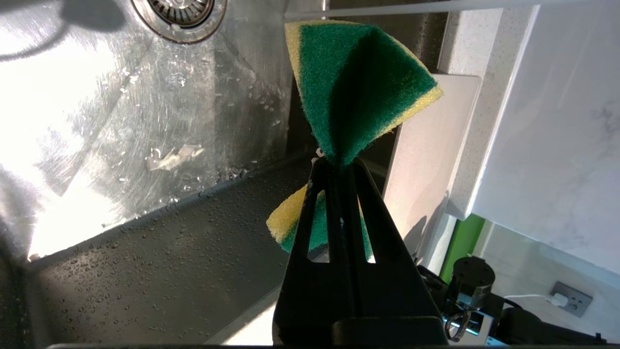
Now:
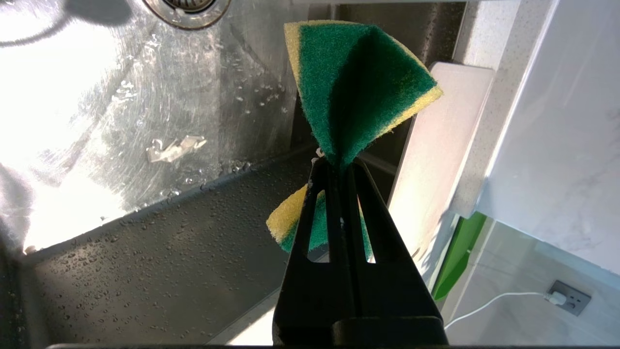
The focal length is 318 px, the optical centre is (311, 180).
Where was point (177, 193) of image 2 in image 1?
[176, 200]
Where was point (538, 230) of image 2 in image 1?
[532, 230]
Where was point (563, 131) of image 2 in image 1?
[551, 131]
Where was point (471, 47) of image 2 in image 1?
[456, 53]
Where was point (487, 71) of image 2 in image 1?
[472, 79]
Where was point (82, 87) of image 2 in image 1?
[83, 100]
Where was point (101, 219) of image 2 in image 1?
[103, 226]
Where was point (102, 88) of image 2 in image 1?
[102, 101]
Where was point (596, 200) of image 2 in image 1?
[587, 199]
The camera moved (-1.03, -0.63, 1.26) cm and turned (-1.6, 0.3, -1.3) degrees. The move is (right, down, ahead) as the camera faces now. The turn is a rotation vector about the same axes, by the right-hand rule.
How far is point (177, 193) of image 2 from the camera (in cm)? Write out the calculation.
In image 1: (176, 200)
Lens distortion: small
Corrected for the turn = (176, 200) rotated by (1.6, -0.3, 1.3) degrees = (174, 188)
Shift in y = 188 - 193 = -5 px, too small to triangulate
Depth by eye ≈ 41.7 cm
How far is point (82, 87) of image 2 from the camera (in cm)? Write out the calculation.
In image 1: (83, 100)
Lens distortion: small
Corrected for the turn = (83, 100) rotated by (1.6, -0.3, 1.3) degrees = (81, 85)
Shift in y = 85 - 87 = -2 px, too small to triangulate
Depth by eye ≈ 30.6 cm
